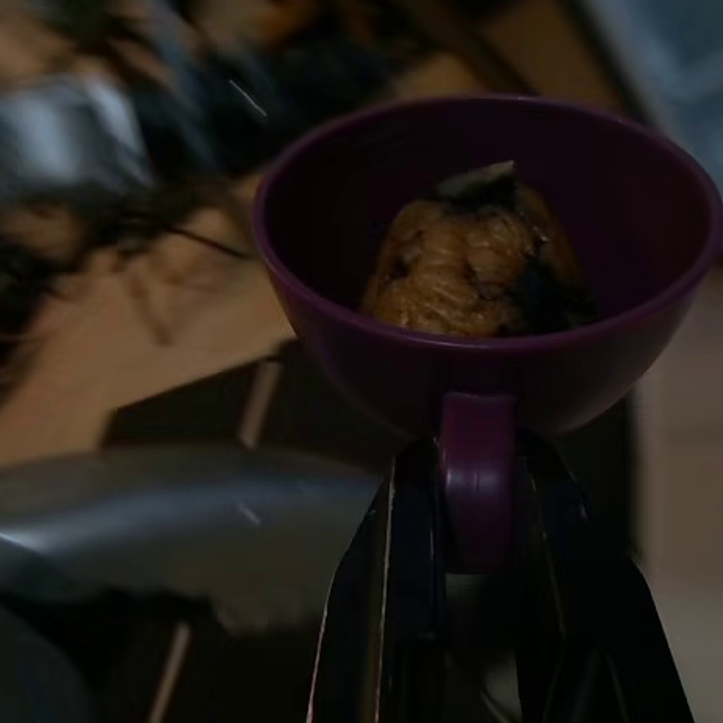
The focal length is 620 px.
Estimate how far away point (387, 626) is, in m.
0.064
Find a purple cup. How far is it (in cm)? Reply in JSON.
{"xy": [545, 377], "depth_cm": 9.9}
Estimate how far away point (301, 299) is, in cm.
10.2
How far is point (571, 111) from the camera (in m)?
0.145
